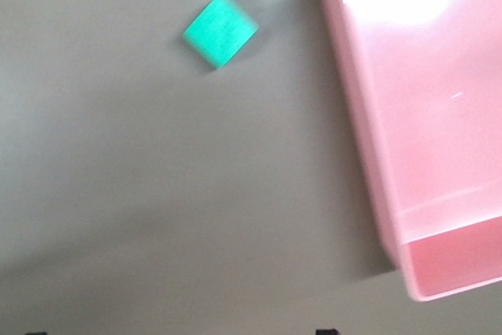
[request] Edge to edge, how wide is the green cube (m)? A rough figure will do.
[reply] 0.05 meters.
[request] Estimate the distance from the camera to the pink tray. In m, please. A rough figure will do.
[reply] 0.46 meters.
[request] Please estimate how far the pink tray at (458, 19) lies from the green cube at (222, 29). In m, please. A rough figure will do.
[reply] 0.25 meters.
